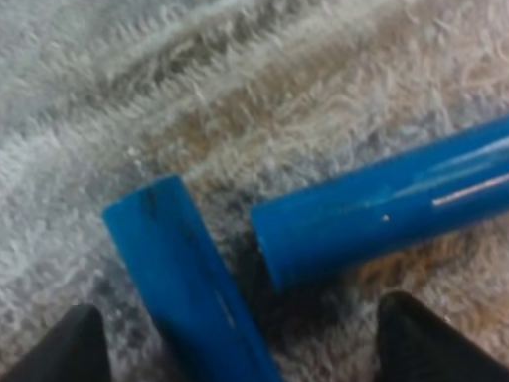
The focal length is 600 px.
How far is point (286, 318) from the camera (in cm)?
13.0
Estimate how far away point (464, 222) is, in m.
0.121
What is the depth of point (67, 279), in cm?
13.2
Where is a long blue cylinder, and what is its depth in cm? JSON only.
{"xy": [385, 210], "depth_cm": 11.8}
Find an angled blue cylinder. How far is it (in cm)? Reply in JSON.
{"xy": [185, 285], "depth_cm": 11.8}
